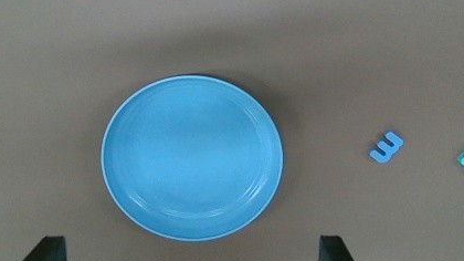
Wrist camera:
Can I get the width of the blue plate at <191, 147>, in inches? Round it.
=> approximately 8 in
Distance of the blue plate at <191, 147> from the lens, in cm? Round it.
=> approximately 48 cm
